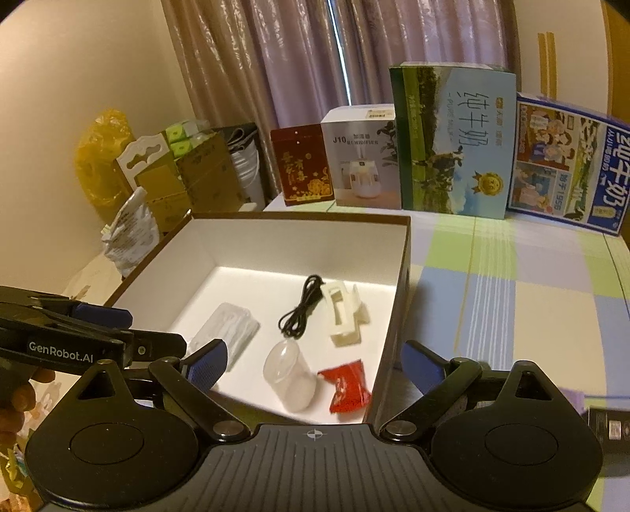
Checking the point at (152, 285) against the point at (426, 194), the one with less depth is the point at (152, 285).
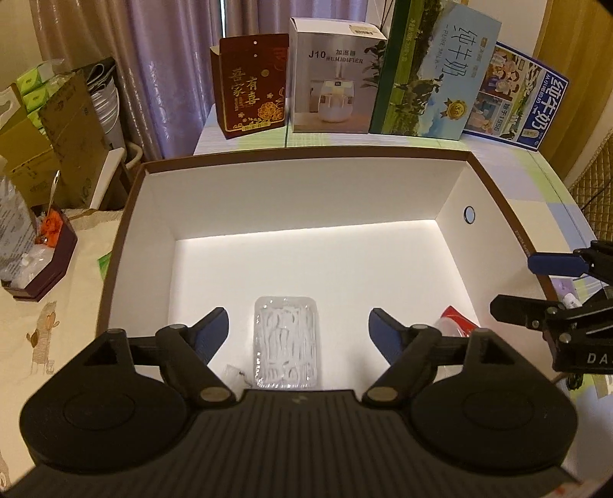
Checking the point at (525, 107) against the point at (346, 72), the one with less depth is the point at (346, 72).
